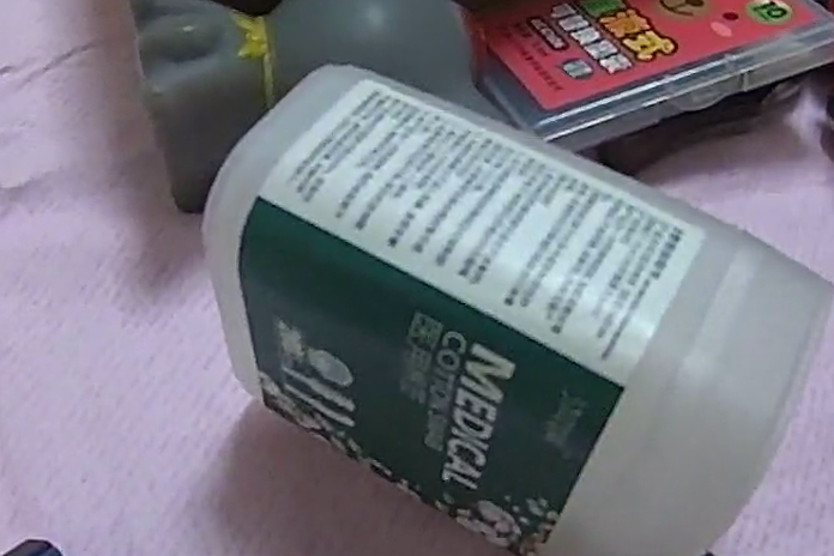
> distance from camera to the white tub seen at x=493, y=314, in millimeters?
The camera is 105 mm from the white tub seen at x=493, y=314.
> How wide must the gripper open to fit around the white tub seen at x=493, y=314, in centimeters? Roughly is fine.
About 5 cm across.
